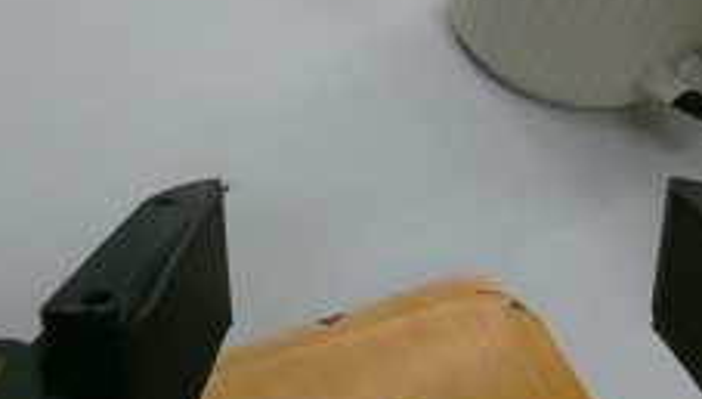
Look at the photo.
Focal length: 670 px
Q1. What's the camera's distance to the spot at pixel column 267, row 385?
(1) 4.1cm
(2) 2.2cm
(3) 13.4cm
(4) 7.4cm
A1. (3)

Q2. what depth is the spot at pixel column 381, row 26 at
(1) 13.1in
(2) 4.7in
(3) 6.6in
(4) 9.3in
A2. (4)

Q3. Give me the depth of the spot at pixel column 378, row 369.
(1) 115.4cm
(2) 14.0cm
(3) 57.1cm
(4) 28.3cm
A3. (2)

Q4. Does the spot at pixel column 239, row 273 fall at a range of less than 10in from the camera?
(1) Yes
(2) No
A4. (1)

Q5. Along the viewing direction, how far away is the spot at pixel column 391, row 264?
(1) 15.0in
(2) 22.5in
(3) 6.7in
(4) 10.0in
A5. (3)

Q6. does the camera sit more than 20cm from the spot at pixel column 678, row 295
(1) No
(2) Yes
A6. (1)

